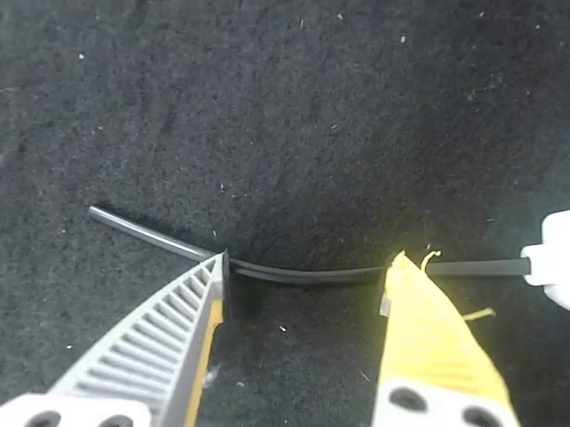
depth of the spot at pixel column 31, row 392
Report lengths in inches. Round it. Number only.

5

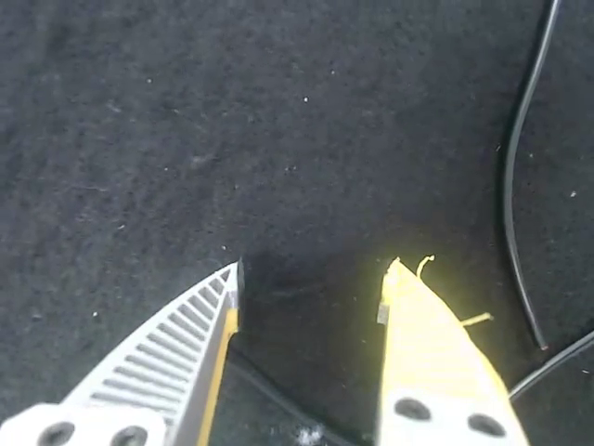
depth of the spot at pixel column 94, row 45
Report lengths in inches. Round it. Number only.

5

